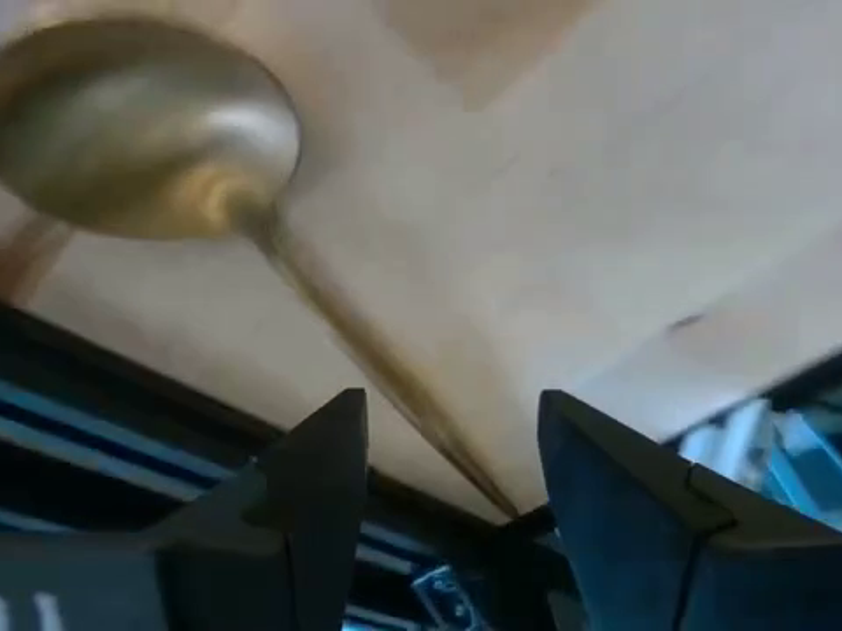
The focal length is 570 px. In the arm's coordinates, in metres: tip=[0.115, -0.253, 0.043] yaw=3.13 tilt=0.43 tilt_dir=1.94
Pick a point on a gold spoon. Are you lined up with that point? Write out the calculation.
Gold spoon: pixel (135, 130)
Going straight down, the gripper lands at: (420, 275)
Error right in the image ≈ -0.055 m
Error up in the image ≈ 0.041 m
Image right, in the arm's axes = (cos(yaw), sin(yaw)) = (cos(3.13), sin(3.13)) = (-1.000, 0.012)
Image up, in the arm's axes = (-sin(yaw), cos(yaw)) = (-0.012, -1.000)
Move = error right × image right + error up × image up = -0.055 × (-1.000, 0.012) + 0.041 × (-0.012, -1.000) = (0.055, -0.042) m
Target = tip + move = (0.115, -0.253) + (0.055, -0.042) = (0.170, -0.295) m
Distance to move = √(0.055² + (-0.042)²) = 0.069 m
Lined up (within 0.02 m)? 0.069 ≥ 0.02, so no
